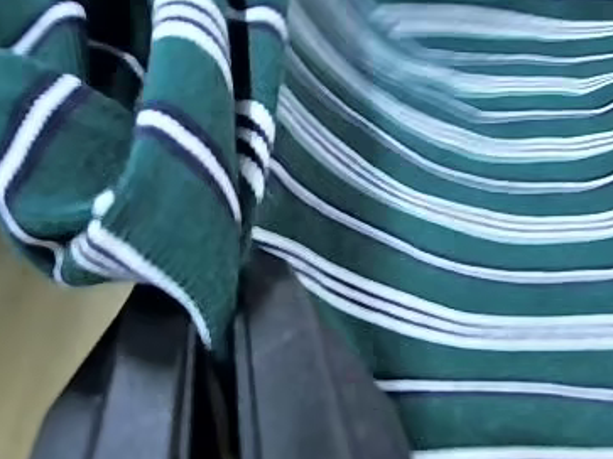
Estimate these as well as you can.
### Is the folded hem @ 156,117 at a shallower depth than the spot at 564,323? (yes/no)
Yes.

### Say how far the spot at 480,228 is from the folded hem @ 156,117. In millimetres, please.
111 millimetres.

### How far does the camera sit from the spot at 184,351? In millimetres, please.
65 millimetres.

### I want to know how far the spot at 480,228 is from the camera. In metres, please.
0.154 metres.

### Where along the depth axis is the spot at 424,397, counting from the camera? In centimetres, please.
12.9 centimetres.

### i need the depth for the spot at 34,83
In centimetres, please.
7.1 centimetres.

